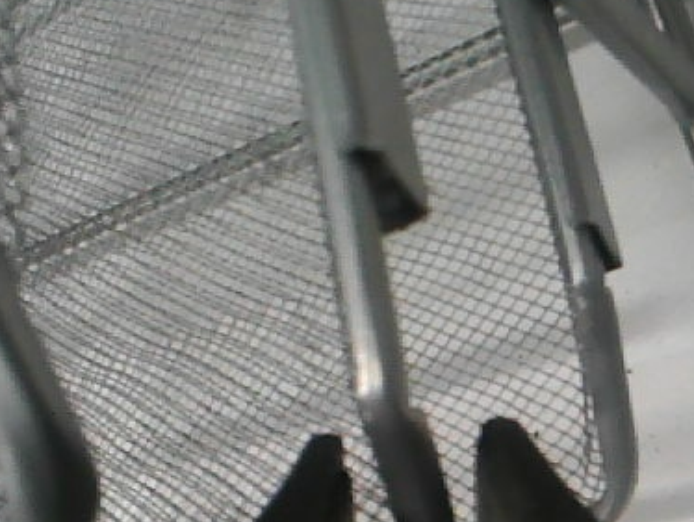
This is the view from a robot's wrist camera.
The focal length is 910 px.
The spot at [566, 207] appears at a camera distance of 15 centimeters.
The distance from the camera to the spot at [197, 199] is 30 centimeters.
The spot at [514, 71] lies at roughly 16 centimeters from the camera.
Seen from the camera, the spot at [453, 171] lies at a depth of 25 centimeters.
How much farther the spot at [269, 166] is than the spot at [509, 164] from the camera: 4 centimeters.
